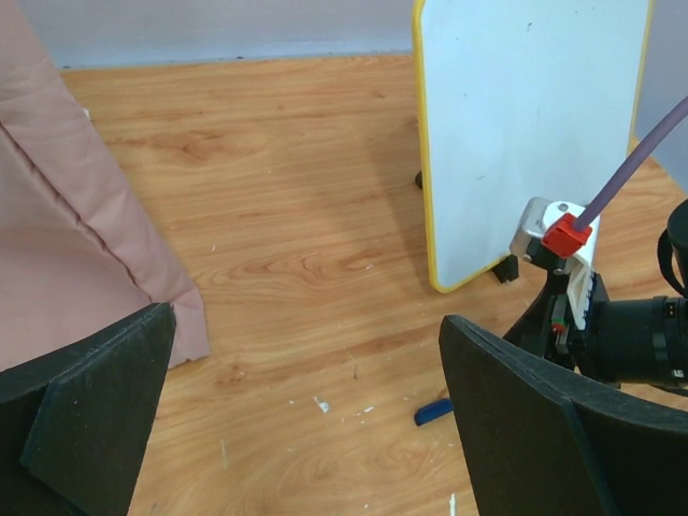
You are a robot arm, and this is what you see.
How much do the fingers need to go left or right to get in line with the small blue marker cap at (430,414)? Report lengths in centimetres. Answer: Estimate: 11.1 cm right.
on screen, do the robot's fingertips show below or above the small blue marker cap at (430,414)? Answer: In the frame, the robot's fingertips are above the small blue marker cap at (430,414).
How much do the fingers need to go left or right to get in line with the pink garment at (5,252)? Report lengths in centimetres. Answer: Estimate: 27.3 cm left.
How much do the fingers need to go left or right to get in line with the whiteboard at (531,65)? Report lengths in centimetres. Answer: Estimate: 20.4 cm right.
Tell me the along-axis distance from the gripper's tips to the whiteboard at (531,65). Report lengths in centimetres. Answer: The whiteboard at (531,65) is 34.0 cm ahead.
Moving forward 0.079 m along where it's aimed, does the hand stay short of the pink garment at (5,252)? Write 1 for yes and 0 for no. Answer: 1
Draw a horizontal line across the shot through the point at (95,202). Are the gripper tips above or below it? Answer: In the shot, the gripper tips are below the point at (95,202).
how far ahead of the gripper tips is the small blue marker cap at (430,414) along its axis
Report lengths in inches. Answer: Approx. 3.4 in.
